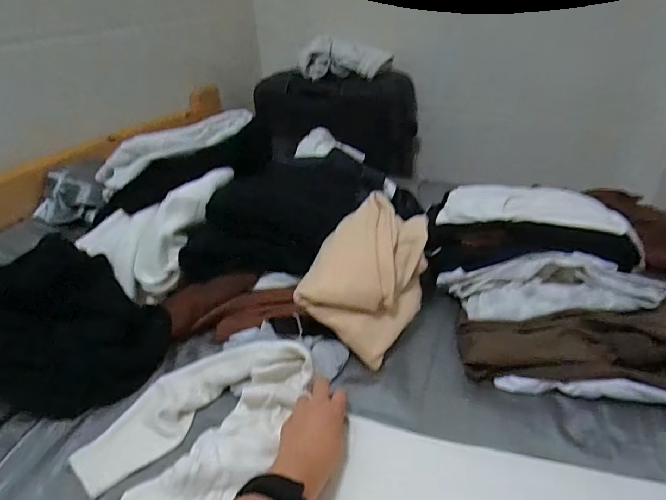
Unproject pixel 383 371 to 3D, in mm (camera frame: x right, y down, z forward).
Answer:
(72, 171, 612)

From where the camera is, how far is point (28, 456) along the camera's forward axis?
51.9cm

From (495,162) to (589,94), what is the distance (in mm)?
343

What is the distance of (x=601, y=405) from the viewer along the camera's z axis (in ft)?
1.803

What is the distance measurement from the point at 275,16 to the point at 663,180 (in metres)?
1.374

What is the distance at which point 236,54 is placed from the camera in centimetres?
160.2

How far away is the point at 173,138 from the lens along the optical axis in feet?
2.791

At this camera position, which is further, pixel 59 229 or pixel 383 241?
pixel 59 229

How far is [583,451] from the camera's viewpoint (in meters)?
0.501

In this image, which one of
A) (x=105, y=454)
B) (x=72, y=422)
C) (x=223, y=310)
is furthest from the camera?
(x=223, y=310)

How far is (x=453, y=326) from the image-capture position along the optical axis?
0.673m

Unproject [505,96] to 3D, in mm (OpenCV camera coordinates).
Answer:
(581, -517, 1460)

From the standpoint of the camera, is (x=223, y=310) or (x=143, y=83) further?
(x=143, y=83)

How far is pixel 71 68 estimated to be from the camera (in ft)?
3.960

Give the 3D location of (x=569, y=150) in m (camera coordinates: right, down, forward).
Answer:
(0.746, -0.314, 1.371)

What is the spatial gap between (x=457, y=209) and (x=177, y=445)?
1.940 ft

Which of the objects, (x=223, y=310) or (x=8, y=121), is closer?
(x=223, y=310)

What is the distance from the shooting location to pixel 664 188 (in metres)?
1.217

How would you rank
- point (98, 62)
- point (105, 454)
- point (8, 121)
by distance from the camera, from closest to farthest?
point (105, 454) < point (8, 121) < point (98, 62)

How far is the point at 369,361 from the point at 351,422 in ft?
0.326

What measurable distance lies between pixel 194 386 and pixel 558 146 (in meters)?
1.323

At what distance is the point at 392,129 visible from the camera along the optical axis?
1335 mm

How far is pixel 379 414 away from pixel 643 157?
117.5 cm
